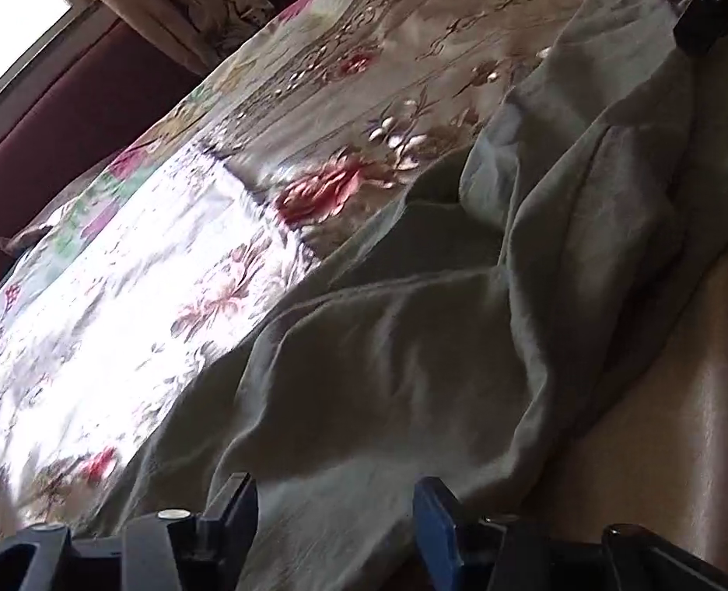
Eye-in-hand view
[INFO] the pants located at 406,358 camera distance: 8.7 in
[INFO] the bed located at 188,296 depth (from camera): 19.7 in
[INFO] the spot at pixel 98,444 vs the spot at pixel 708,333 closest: the spot at pixel 708,333
